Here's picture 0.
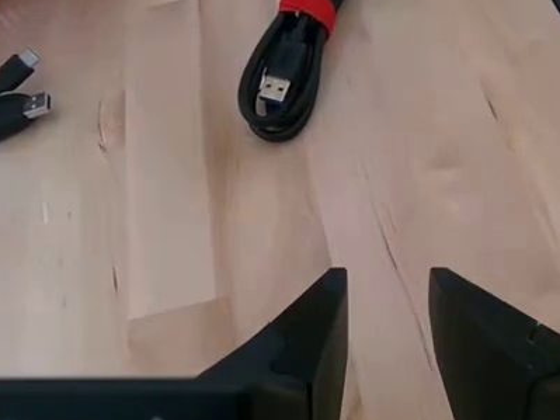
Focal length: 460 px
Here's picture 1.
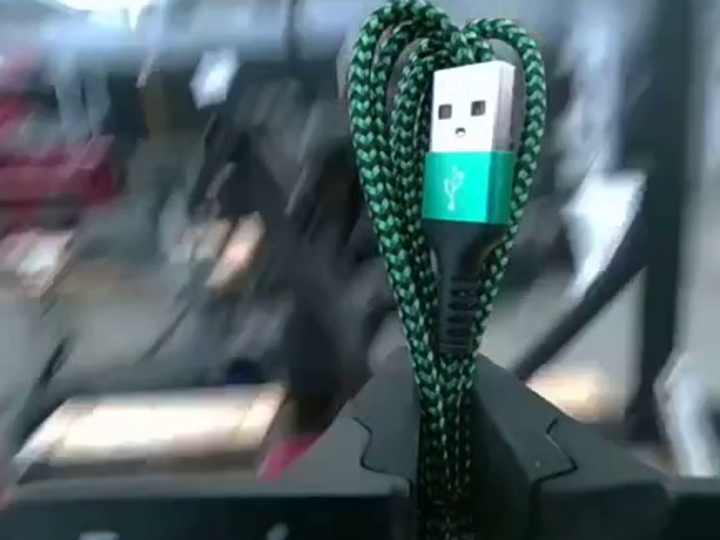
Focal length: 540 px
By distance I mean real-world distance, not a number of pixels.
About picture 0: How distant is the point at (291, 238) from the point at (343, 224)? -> 2.4 centimetres
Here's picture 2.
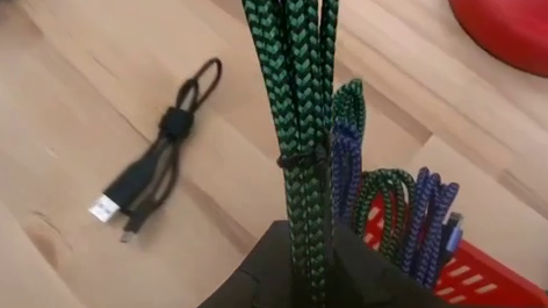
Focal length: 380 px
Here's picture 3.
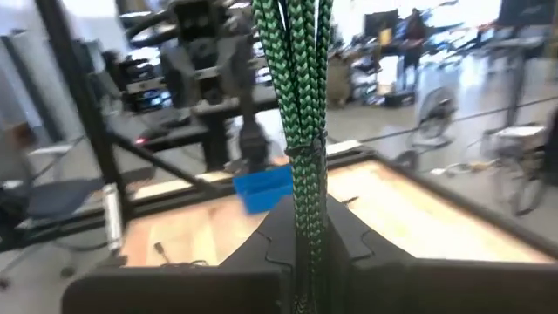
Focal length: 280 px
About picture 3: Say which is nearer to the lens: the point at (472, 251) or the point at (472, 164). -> The point at (472, 251)
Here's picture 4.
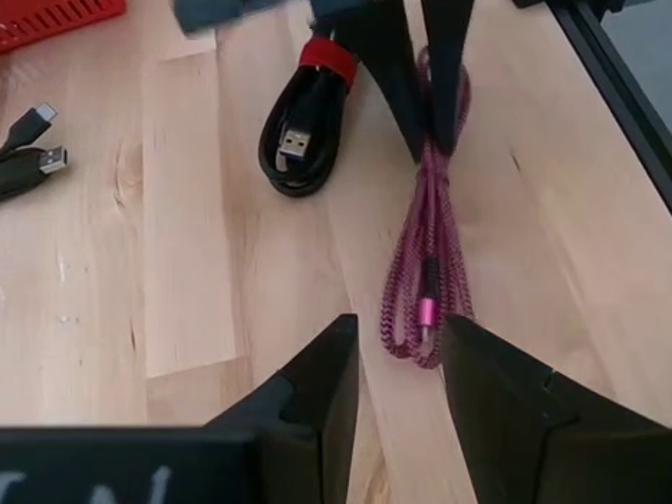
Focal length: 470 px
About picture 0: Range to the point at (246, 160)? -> 23.0 centimetres
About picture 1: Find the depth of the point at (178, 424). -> 72.4 centimetres
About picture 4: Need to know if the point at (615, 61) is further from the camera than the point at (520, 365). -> Yes
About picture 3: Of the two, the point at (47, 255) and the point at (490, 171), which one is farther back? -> The point at (490, 171)
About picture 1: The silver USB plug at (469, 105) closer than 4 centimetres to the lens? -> No
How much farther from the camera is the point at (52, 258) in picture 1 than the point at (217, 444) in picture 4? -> 196.8 centimetres
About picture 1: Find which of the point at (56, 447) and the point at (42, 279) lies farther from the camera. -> The point at (42, 279)
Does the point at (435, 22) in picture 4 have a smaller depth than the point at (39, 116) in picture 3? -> Yes
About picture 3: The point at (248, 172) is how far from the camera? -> 80.8 centimetres
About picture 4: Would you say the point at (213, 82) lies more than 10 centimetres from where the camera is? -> Yes
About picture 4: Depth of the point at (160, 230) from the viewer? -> 23.3 centimetres
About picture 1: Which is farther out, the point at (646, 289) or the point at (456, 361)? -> The point at (646, 289)
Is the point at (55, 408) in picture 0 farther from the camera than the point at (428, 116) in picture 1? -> No
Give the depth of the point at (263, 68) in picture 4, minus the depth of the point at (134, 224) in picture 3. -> -43.7 centimetres
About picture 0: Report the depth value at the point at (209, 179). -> 23.0 centimetres
